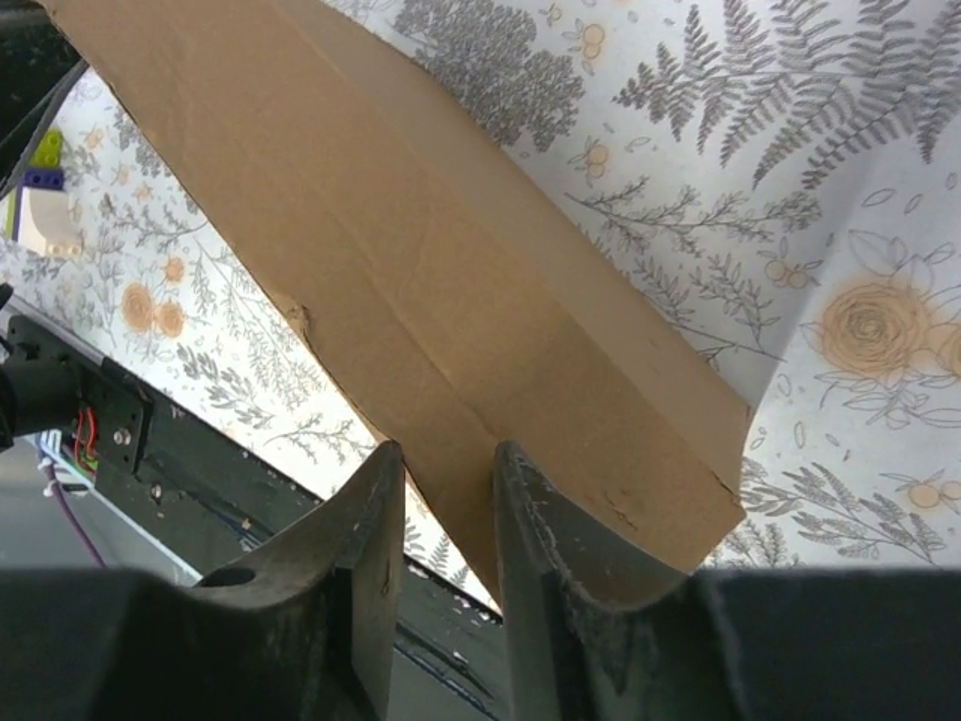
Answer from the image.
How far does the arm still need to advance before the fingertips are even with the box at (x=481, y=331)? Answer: 3.5 cm more.
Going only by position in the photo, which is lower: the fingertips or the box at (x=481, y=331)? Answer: The fingertips are lower in the photo.
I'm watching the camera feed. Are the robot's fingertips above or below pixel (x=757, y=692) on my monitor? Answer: In the image, the robot's fingertips are above pixel (x=757, y=692).
